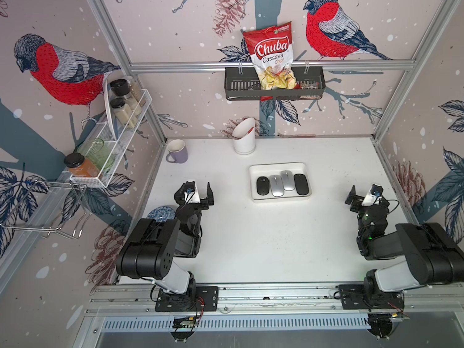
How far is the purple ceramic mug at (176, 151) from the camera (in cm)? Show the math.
Physical size ≈ 11.5 cm
Edge pixels: (176, 139), (176, 163)
Size in the image = 163 - 139 = 24 px
Focal length ≈ 220 px
Distance = focal length * physical size / size in the image = 220 * 11.5 / 24 = 105.4 cm
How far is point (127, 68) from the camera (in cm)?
92.3
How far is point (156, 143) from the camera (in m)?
1.237
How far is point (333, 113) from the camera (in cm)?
118.8
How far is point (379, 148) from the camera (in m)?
1.238
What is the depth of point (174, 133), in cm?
124.3
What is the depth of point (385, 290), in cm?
61.9
